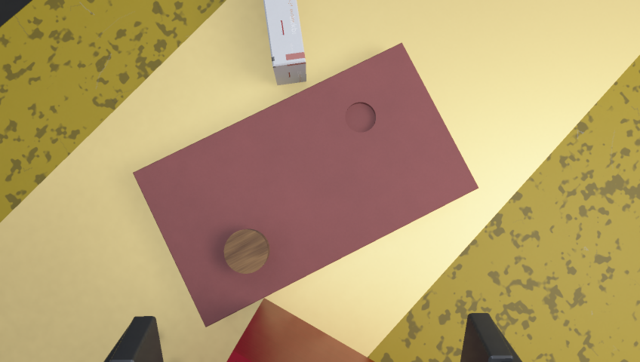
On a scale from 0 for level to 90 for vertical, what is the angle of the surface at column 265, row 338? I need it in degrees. approximately 90 deg
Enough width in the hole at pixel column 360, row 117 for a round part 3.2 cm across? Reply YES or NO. NO
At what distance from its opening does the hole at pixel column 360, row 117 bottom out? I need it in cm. approximately 0.3 cm
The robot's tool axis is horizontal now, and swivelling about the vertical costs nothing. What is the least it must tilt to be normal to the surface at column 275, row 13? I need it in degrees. approximately 90 deg
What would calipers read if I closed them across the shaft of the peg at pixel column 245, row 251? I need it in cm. approximately 2.5 cm
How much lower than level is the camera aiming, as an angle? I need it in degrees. approximately 85 deg
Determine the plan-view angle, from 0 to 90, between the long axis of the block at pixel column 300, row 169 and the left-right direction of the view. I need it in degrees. approximately 27 deg
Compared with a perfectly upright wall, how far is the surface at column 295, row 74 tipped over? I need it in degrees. approximately 0 deg
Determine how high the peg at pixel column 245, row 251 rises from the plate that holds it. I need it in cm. approximately 1.1 cm
